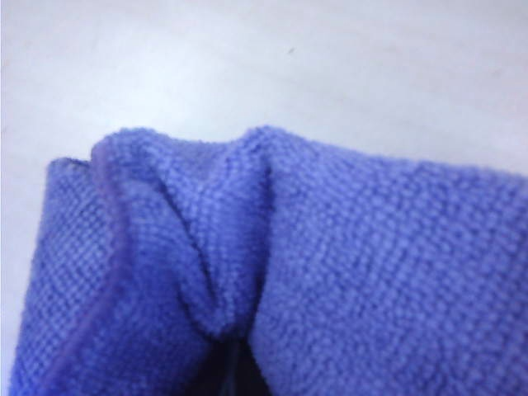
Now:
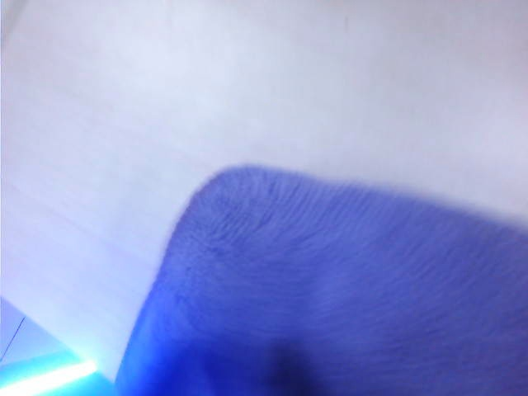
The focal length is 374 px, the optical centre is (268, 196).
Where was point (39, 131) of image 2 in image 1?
out of view
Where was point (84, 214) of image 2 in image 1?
out of view
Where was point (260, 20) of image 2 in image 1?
out of view
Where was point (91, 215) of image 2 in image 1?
out of view
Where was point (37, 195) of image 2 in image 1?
out of view
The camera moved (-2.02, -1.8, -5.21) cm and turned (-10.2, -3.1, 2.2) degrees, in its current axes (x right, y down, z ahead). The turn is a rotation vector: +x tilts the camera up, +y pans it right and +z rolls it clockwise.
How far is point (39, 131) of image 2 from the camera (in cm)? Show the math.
In image 1: out of view, so can't triangulate
Depth ≈ 18.8 cm
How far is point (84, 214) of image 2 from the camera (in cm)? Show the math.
In image 1: out of view, so can't triangulate
Depth ≈ 17.8 cm
